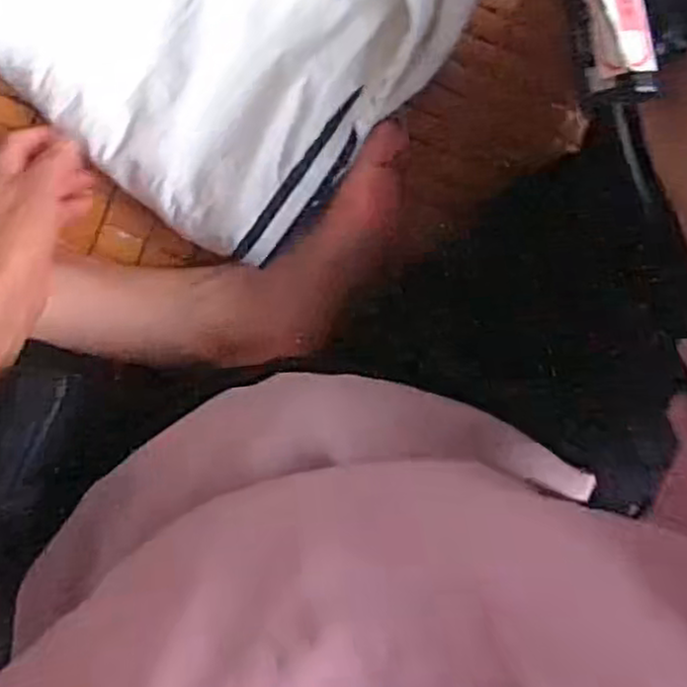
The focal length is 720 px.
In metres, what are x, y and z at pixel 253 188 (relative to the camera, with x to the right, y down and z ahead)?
(-0.058, -0.100, 0.442)

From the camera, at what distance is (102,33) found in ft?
1.35

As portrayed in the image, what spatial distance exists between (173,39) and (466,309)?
0.827 ft

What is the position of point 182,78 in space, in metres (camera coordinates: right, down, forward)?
(-0.104, -0.170, 0.426)

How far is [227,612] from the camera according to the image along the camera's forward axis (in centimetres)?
25.0

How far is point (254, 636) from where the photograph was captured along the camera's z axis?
0.24m

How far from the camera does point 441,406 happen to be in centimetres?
38.5

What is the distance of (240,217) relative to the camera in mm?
445

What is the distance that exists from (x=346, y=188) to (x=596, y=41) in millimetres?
190

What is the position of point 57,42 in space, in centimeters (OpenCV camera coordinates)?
(-18.3, -19.1, 40.9)

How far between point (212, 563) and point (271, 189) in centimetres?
24.0

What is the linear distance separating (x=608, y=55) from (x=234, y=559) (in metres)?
0.25

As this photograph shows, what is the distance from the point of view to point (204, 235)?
45.1 centimetres

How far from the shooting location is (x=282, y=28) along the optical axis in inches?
16.95

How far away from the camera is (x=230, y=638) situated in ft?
0.79

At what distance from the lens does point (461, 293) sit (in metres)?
0.47

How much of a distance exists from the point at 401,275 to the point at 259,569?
24.7cm

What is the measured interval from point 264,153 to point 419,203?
10.4cm
